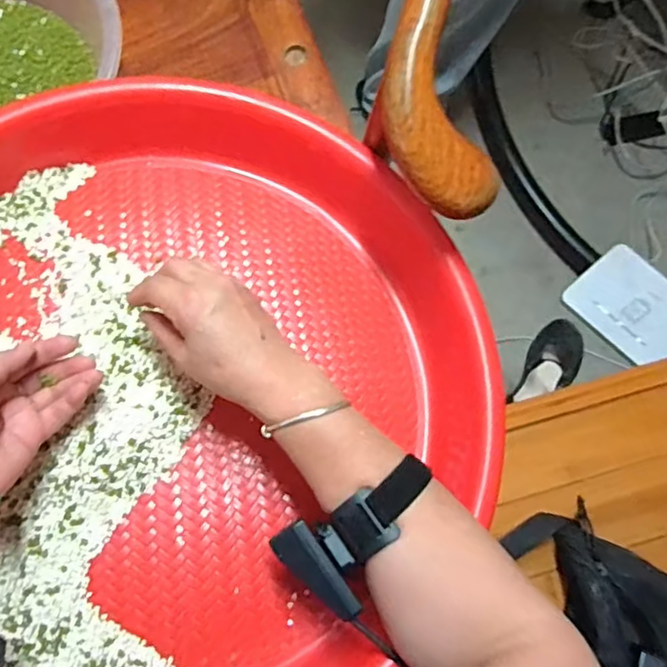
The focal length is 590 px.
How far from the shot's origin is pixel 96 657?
16.05 inches

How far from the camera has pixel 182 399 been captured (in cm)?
46.9

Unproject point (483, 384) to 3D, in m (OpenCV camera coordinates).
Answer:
(0.111, 0.039, 0.468)

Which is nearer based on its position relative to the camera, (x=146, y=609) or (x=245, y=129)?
(x=146, y=609)

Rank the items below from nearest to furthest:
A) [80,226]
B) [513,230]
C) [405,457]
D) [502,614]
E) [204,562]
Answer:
[502,614]
[405,457]
[204,562]
[80,226]
[513,230]

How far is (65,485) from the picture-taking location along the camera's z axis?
1.409 feet

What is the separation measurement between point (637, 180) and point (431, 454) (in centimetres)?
87.9

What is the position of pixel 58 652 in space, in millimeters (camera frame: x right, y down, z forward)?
(-200, 233, 402)

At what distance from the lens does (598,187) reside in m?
1.14

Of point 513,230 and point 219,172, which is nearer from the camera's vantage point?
point 219,172

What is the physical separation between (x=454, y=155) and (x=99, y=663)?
441mm

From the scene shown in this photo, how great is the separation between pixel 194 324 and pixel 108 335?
5.20 inches

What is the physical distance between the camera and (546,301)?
1098 mm

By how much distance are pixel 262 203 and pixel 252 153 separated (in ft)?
0.15

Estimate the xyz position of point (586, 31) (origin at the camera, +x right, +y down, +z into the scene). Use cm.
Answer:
(44.3, -53.9, 116.1)

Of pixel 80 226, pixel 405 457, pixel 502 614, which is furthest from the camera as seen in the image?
pixel 80 226

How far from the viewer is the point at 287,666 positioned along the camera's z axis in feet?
1.43

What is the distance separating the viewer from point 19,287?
481 millimetres

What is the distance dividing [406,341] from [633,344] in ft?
2.21

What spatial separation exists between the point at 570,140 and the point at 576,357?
40.9cm

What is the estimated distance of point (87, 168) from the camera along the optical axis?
529 millimetres

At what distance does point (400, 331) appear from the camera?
0.54 meters
